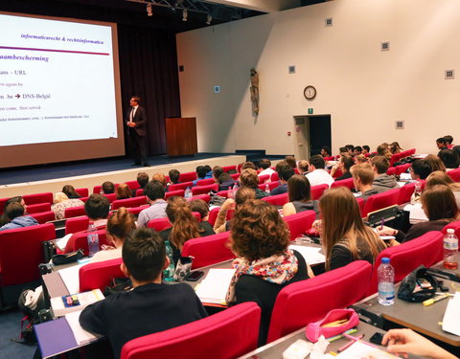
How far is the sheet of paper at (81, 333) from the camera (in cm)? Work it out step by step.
Edges: (74, 311), (89, 343)
Physical size parallel to the image plane ≈ 16.4 cm
Size in the image = √((89 - 74)² + (343 - 311)²) = 35 px
Focal length ≈ 440 px
Depth = focal length · physical size / size in the image = 440 · 16.4 / 35 = 206.2 cm
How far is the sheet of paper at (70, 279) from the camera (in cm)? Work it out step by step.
Edges: (70, 266), (70, 294)
Physical size parallel to the image plane ≈ 18.6 cm
Size in the image = 294 - 266 = 28 px
Depth = focal length · physical size / size in the image = 440 · 18.6 / 28 = 292.3 cm
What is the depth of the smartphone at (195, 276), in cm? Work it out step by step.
Edges: (185, 279), (204, 273)
Physical size parallel to the image plane ≈ 13.0 cm
Size in the image = √((204 - 185)² + (279 - 273)²) = 20 px
Depth = focal length · physical size / size in the image = 440 · 13.0 / 20 = 286.0 cm
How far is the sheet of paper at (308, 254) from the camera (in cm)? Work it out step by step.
Edges: (289, 246), (325, 261)
Physical size parallel to the image plane ≈ 26.8 cm
Size in the image = √((325 - 289)² + (261 - 246)²) = 39 px
Depth = focal length · physical size / size in the image = 440 · 26.8 / 39 = 302.4 cm
